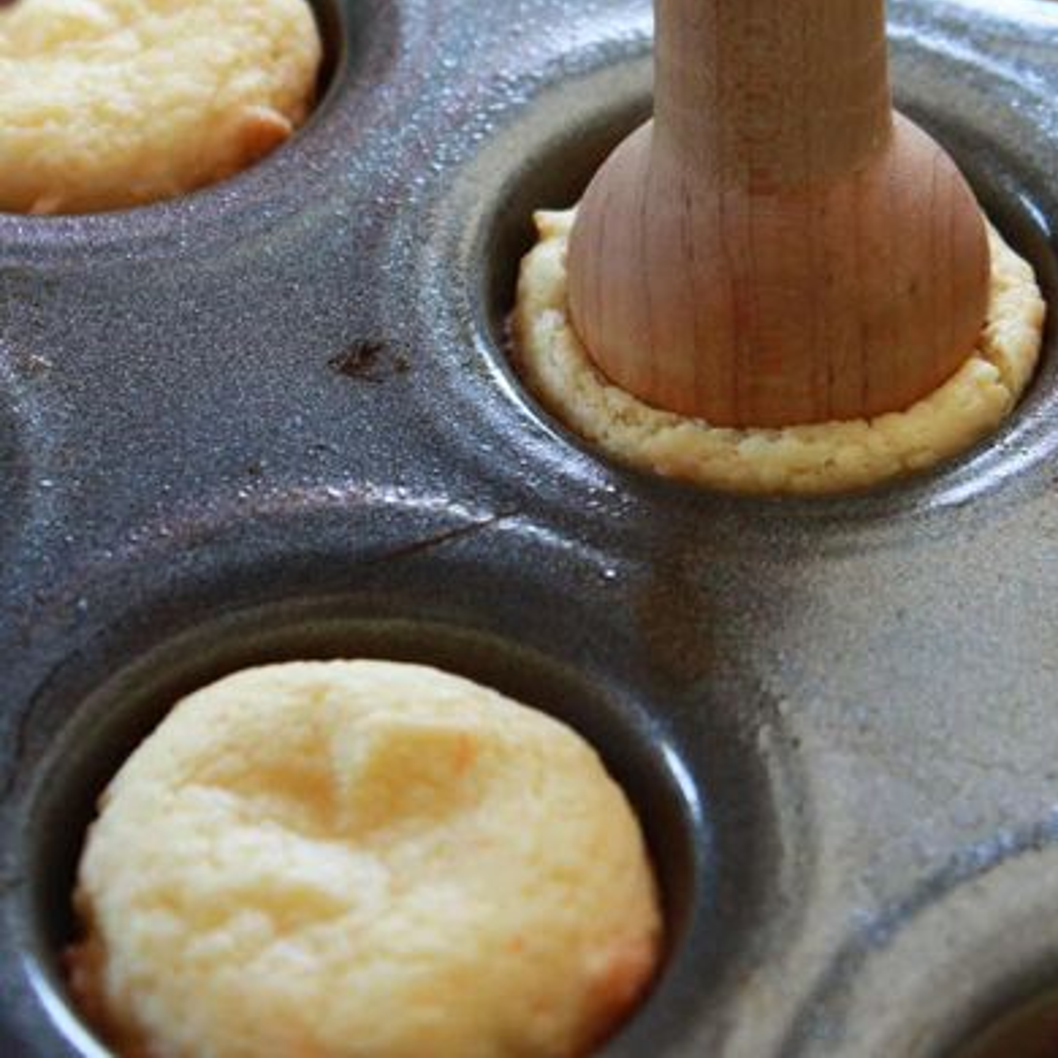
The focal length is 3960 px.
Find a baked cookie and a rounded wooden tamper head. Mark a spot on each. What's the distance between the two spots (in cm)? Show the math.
Baked cookie: at (771, 448), depth ≈ 31.6 cm
Rounded wooden tamper head: at (777, 286), depth ≈ 31.1 cm
Offset in the image plane ≈ 1.3 cm
Depth offset = 31.6 - 31.1 = 0.5 cm
Total distance = √(offset in the image plane² + depth offset²) = √(1.3² + 0.5²) = 1.4 cm
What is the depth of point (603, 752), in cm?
30.1
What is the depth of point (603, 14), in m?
0.366
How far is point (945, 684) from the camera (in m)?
0.298
